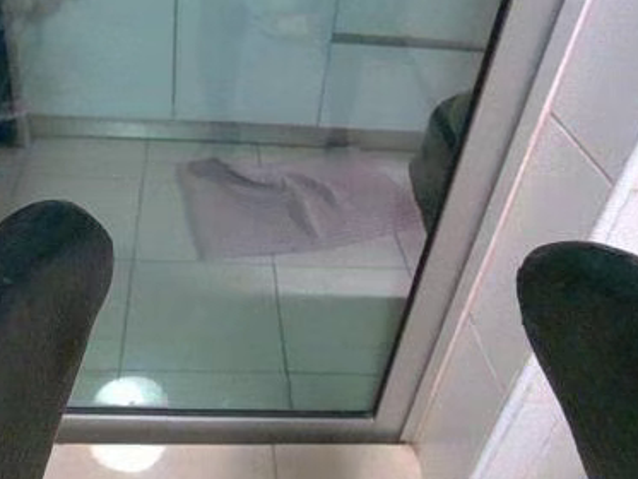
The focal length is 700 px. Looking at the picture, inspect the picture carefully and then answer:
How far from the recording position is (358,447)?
3.131ft

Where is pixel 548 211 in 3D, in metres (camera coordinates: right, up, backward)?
(0.211, 0.027, -0.667)

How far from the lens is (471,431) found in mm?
861

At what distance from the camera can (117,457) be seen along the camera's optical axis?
2.991 ft

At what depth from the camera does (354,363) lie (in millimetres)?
1019

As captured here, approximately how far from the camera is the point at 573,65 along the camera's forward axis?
619 millimetres

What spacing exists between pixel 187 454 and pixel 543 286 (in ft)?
2.934

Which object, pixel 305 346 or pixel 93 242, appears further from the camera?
pixel 305 346

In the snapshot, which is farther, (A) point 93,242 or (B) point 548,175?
(B) point 548,175

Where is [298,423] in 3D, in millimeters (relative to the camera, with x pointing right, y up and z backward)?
(-30, -251, -971)

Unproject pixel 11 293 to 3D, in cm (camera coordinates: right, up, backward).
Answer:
(-3.2, -0.6, -7.0)

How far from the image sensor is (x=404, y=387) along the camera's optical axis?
3.146 feet

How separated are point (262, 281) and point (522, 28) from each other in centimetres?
46.3

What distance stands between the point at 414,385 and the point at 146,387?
371 mm

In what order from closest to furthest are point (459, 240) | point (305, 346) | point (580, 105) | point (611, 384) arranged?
point (611, 384)
point (580, 105)
point (459, 240)
point (305, 346)

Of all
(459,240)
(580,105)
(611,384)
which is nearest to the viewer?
(611,384)

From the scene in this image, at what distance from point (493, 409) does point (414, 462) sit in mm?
190

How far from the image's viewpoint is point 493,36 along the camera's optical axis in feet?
2.137

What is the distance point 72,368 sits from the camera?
89mm

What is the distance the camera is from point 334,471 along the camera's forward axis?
0.932 meters

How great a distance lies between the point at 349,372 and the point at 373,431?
8.7cm

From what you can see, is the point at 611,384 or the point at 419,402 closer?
the point at 611,384

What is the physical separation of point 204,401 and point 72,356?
963mm
